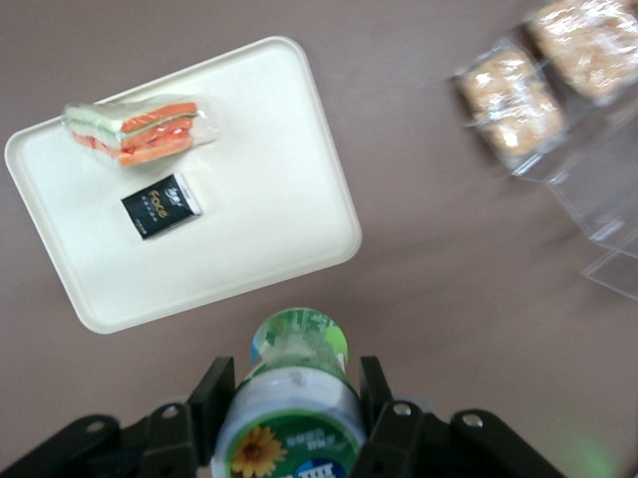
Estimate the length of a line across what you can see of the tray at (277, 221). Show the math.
Actual size: about 37.9 cm
Opposite edges: (42, 237), (331, 141)
Size in pixels = sqrt((331 - 42)^2 + (237 - 141)^2) = 305 px
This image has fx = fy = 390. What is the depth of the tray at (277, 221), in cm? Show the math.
Distance = focal length * actual size / size in pixels = 390 * 37.9 / 305 = 48.5 cm
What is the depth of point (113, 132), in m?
0.372
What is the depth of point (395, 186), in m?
0.452
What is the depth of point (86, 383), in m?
0.515
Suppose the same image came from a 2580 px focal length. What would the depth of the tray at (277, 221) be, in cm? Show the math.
Distance = focal length * actual size / size in pixels = 2580 * 37.9 / 305 = 320.6 cm
